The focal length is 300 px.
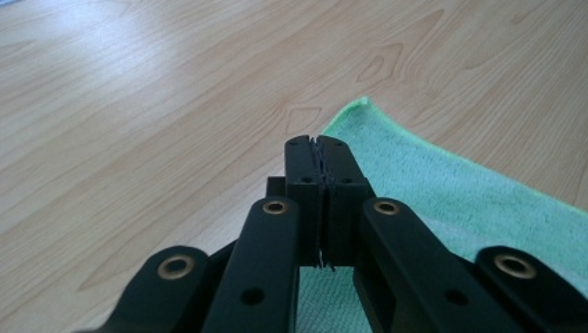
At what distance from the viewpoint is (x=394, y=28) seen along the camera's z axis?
245 millimetres

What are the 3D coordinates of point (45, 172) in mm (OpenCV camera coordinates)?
(-130, 3, 156)

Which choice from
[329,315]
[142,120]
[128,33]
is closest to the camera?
[329,315]

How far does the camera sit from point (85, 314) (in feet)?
0.412

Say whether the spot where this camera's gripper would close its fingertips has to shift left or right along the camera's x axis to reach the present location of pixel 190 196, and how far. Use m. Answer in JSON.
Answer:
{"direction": "left", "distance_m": 0.058}

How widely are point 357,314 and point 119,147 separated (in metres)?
0.149

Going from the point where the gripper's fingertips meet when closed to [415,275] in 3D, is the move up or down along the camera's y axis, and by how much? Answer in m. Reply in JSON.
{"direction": "down", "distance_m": 0.025}

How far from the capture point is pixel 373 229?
72mm

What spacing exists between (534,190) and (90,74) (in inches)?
11.18

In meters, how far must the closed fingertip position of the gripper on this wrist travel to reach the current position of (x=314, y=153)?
0.011

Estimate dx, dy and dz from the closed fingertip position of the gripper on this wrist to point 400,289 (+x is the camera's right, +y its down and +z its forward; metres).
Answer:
(0.016, 0.029, -0.049)

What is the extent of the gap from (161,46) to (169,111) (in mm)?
60

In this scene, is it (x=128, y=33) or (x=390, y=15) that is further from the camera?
(x=390, y=15)

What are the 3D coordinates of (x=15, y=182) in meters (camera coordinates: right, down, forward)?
(-0.141, 0.008, 0.152)

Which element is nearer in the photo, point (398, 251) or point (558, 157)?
point (398, 251)

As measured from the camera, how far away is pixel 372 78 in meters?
0.213

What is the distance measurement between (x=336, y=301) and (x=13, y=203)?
16.1 centimetres

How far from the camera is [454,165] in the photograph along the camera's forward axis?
181 millimetres

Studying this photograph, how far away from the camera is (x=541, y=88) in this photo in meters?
0.225

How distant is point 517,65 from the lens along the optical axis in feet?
0.774

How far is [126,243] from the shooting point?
142 mm

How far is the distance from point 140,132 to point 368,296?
154 mm

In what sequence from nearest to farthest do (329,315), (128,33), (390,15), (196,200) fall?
(329,315) → (196,200) → (128,33) → (390,15)

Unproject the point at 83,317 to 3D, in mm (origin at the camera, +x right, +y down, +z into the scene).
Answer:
(-88, 63, 125)

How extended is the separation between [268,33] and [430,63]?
0.410 ft

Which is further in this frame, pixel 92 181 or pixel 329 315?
pixel 92 181

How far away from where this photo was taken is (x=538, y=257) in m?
0.157
